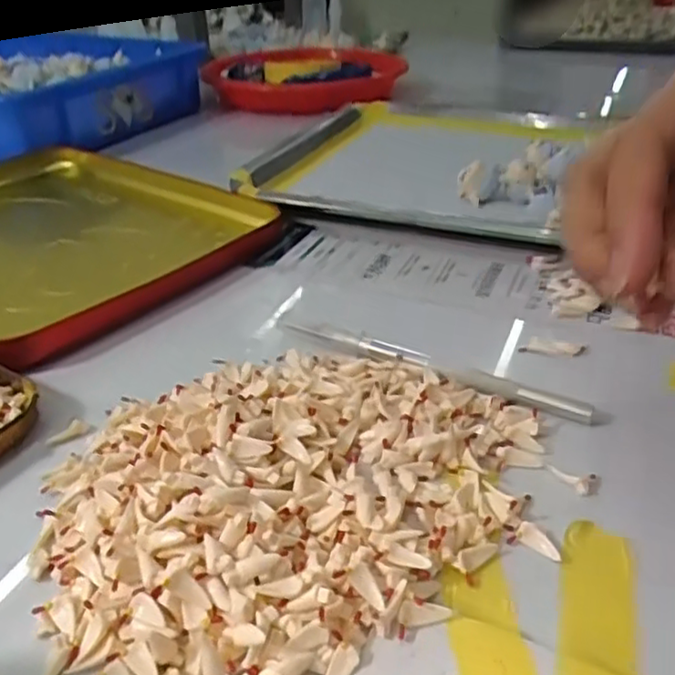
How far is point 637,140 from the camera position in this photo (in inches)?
7.20

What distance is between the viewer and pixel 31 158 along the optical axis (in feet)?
1.72

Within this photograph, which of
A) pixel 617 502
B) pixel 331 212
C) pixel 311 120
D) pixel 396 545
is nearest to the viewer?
pixel 396 545

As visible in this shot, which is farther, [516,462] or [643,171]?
[516,462]

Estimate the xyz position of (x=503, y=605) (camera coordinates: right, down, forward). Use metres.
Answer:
(0.048, 0.078, 0.194)

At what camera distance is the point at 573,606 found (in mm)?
191

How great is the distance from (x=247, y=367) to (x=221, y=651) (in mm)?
135

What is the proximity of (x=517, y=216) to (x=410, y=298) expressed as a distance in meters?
0.13

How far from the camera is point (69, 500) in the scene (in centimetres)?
22.6

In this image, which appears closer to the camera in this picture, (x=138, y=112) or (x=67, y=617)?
(x=67, y=617)

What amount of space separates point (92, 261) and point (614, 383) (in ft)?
0.97

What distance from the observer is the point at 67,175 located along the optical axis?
53.2 cm

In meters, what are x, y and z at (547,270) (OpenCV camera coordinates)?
(0.115, -0.037, 0.366)

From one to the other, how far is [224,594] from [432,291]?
0.21 m

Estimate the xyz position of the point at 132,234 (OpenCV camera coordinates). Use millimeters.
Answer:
(-131, -66, 428)

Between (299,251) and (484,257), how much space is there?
0.11m

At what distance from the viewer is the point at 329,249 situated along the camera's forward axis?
400mm

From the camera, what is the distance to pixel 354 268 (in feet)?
1.24

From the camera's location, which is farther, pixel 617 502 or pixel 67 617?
pixel 617 502

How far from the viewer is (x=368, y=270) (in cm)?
37.6

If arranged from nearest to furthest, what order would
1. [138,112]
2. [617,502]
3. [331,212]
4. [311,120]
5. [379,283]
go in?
[617,502]
[379,283]
[331,212]
[138,112]
[311,120]

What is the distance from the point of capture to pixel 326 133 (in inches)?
26.21

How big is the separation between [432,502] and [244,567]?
6.7 cm
